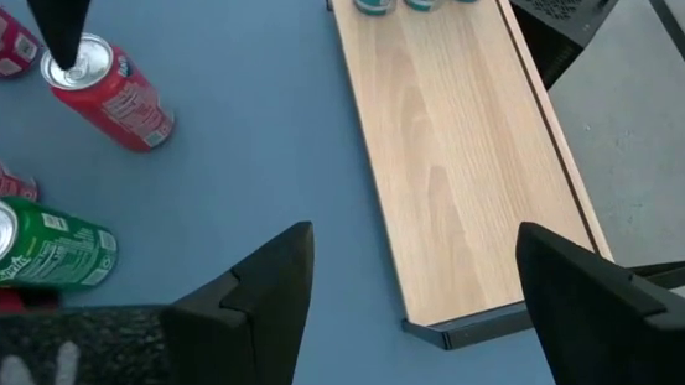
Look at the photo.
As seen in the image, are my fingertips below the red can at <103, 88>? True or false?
true
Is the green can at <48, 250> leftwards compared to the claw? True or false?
true
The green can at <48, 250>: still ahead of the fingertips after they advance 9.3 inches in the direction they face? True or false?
false
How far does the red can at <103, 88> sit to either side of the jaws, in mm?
243 to the left
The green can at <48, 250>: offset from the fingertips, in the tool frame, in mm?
263 to the left; 104 down; 164 forward
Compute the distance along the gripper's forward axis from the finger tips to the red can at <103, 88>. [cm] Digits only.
23.7
